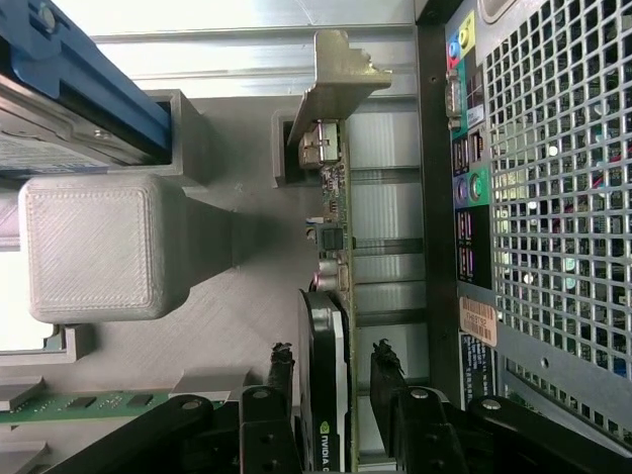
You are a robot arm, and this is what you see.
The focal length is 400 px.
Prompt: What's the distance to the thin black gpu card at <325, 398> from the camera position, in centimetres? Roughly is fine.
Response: 14

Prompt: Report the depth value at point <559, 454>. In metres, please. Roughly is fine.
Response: 0.08

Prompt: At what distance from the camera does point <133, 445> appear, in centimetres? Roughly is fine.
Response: 8

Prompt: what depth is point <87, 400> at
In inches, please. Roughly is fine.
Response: 8

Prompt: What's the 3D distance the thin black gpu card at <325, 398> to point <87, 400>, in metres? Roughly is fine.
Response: 0.14

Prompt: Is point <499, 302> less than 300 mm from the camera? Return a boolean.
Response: true

